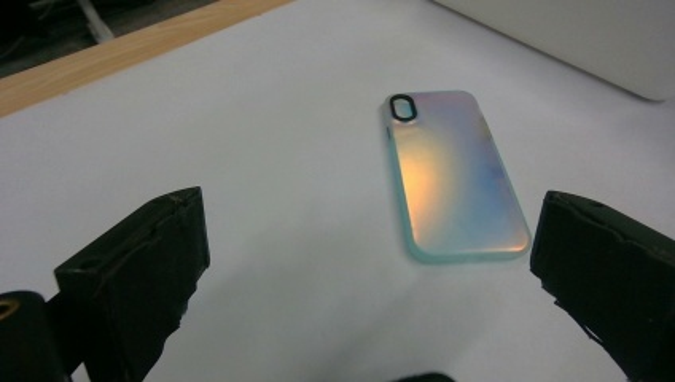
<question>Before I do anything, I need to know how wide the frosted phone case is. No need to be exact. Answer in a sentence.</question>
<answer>Width-wise, the frosted phone case comes in at 81 millimetres.</answer>
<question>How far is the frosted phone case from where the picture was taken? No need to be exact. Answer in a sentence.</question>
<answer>The frosted phone case lies at roughly 220 millimetres from the camera.</answer>
